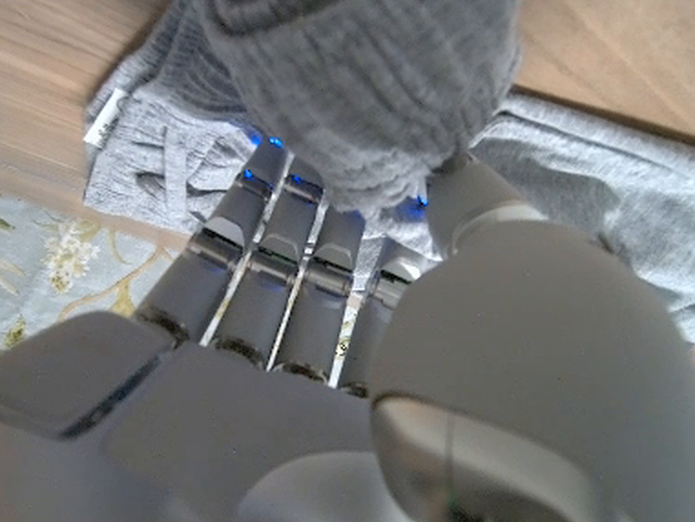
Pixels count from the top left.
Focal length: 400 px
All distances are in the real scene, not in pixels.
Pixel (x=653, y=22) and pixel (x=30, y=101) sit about 28 centimetres from each other.
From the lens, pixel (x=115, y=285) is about 64 centimetres away.
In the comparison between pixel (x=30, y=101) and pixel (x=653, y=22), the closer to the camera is pixel (x=653, y=22).
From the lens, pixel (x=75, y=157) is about 31 centimetres away.
